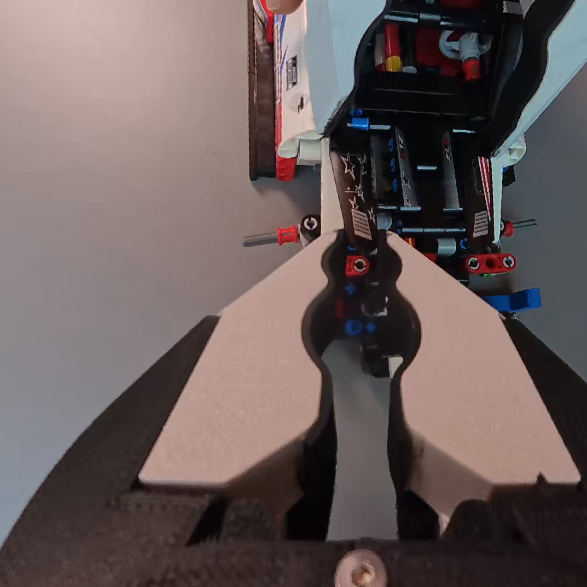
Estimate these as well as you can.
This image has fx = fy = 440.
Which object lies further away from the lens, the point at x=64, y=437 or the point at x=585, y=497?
That would be the point at x=64, y=437.
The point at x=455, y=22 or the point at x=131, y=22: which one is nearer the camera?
The point at x=455, y=22, it seems.
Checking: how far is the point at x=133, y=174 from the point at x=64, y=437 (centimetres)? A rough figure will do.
Estimated: 11 centimeters.
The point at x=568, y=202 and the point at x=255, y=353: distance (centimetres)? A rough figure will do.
I get 20 centimeters.
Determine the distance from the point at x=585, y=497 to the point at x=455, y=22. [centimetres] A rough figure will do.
roughly 16 centimeters
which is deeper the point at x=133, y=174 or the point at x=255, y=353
The point at x=133, y=174 is further away.
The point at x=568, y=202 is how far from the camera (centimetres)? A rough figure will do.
Estimated at 21 centimeters.
